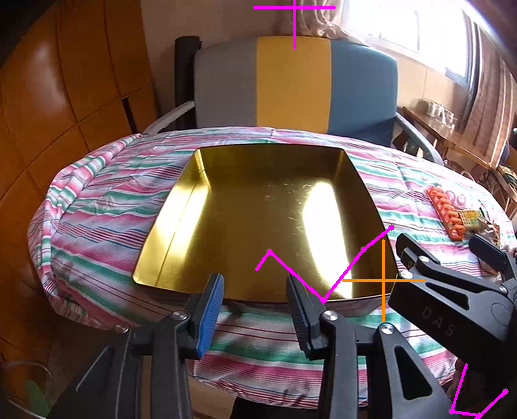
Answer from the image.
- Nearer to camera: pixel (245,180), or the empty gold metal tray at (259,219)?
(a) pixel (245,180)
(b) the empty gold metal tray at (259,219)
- b
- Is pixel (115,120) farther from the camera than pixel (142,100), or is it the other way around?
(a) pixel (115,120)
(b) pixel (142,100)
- b
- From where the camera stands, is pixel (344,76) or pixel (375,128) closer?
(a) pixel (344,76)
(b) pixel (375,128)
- a
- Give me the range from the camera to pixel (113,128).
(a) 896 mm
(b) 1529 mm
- a
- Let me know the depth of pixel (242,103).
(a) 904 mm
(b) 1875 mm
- a
